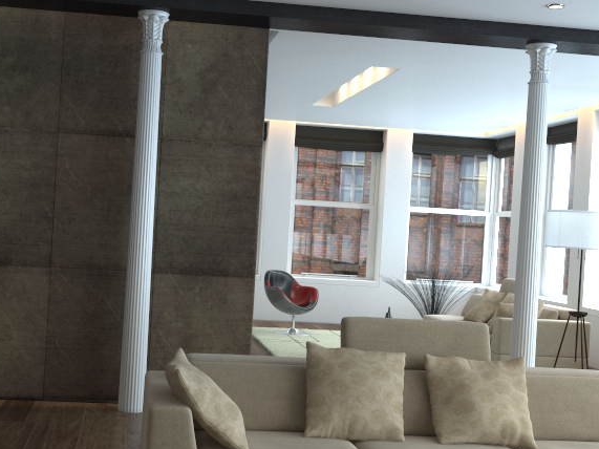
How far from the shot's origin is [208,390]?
410 centimetres

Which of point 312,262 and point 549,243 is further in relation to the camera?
point 312,262

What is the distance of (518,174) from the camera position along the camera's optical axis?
43.5 ft

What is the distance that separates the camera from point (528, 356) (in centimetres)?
715

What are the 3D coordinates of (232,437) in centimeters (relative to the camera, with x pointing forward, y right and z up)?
(402, -29, -93)

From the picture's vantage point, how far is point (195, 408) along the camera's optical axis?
399 centimetres

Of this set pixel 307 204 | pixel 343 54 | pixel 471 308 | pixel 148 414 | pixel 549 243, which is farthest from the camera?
pixel 307 204

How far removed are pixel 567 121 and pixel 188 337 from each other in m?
7.17

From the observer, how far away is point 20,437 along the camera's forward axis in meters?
5.62

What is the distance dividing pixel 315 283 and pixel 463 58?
20.6ft

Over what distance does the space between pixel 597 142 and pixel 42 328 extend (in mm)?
7225

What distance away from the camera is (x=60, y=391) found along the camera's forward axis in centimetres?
683

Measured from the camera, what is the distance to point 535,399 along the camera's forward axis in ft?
15.9

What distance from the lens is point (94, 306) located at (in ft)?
22.5

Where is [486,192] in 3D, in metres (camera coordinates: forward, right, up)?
(14.94, 2.94, 0.50)

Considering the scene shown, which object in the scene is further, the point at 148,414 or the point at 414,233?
the point at 414,233

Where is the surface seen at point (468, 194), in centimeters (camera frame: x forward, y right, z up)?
(1490, 265, 47)

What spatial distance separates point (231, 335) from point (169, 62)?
6.94 ft

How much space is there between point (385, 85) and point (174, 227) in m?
3.96

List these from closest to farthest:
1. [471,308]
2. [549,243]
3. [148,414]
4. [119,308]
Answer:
[148,414] → [119,308] → [549,243] → [471,308]

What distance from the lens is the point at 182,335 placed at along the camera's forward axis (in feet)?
22.9

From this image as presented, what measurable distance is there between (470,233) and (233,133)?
848cm

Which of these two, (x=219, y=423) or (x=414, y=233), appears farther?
(x=414, y=233)
